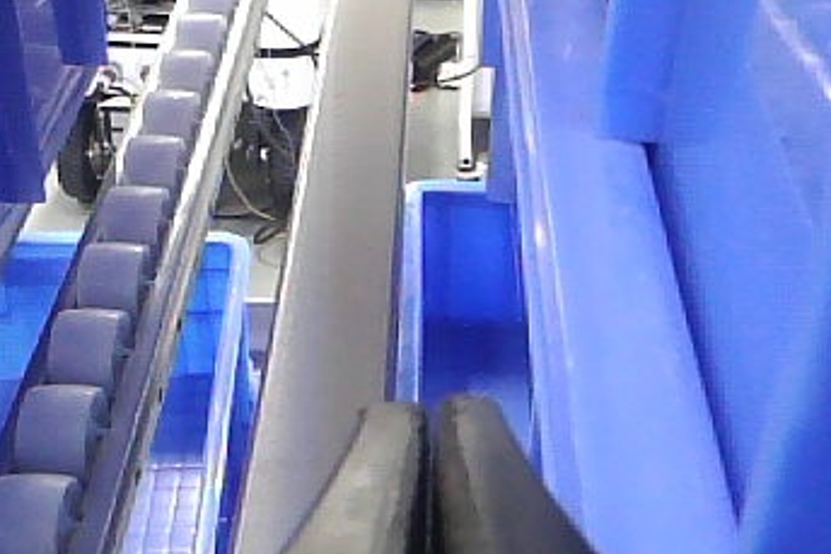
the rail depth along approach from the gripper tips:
38.7 cm
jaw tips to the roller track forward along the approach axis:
29.1 cm
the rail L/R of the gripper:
Left
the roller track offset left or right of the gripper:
11.0 cm left
